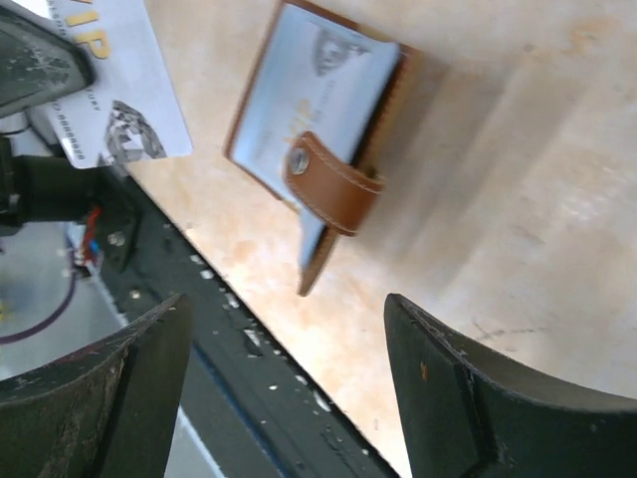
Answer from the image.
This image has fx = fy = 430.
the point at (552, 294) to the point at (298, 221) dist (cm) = 13.8
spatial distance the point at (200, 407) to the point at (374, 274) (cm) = 19.1
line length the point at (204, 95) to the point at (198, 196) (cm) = 7.3
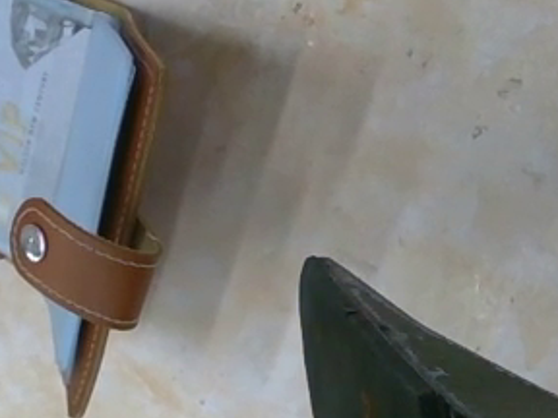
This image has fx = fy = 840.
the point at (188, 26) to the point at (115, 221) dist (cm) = 7.2
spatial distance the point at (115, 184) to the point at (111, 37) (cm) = 4.3
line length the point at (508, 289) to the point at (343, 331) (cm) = 11.5
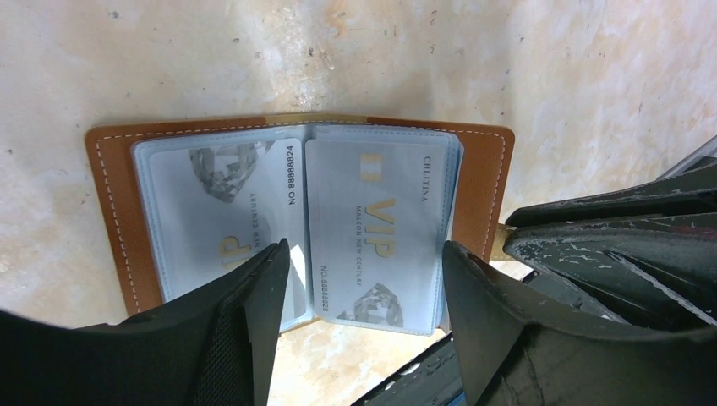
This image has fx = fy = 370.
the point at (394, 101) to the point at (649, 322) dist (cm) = 14.1
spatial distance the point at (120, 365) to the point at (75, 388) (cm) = 0.6
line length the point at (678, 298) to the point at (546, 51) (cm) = 14.6
